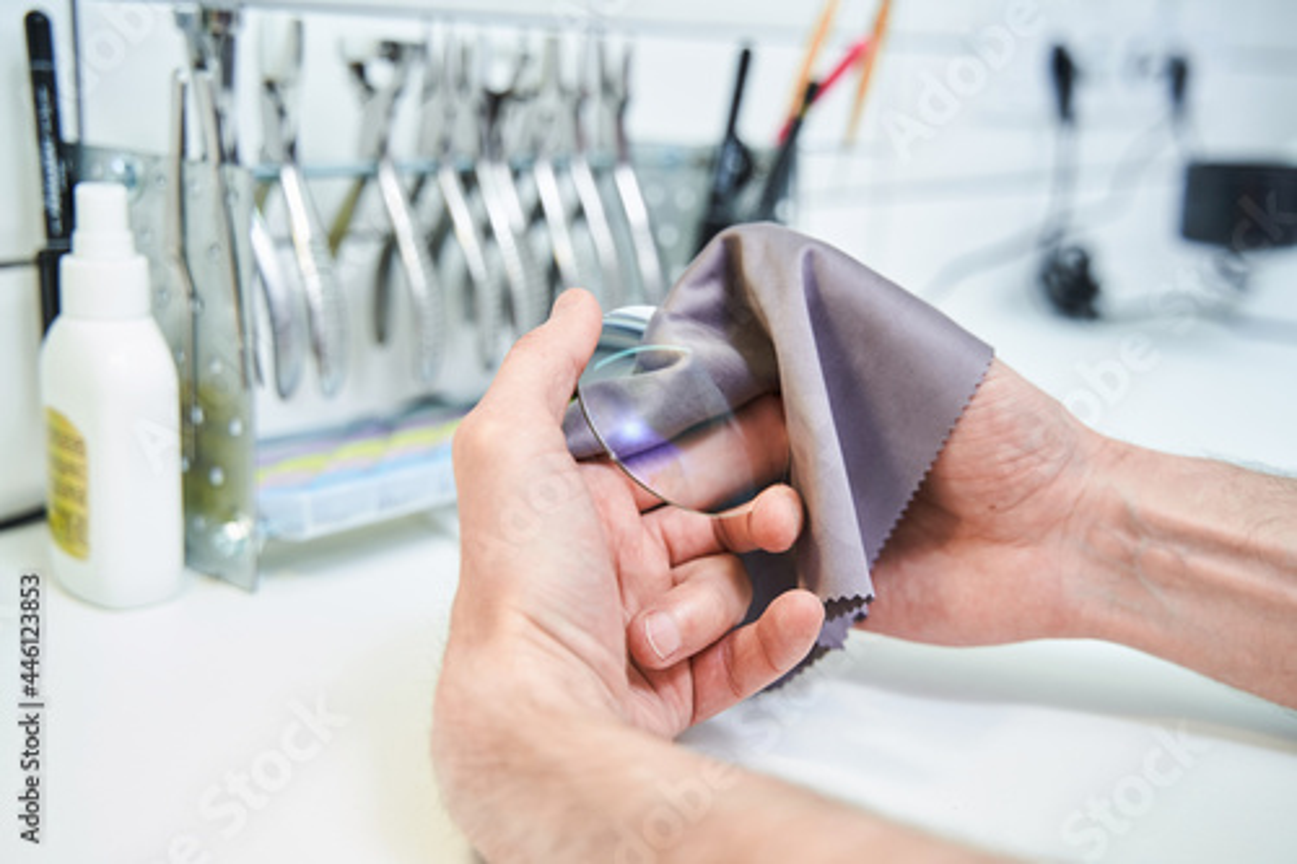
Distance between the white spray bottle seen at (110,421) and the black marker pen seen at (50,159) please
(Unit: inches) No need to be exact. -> 4
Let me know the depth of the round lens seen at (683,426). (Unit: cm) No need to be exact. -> 55
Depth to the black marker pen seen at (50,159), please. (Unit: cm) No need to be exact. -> 63
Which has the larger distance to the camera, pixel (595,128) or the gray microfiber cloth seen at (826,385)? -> pixel (595,128)
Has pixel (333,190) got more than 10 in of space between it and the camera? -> Yes.
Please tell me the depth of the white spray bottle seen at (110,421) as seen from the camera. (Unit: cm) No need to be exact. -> 58
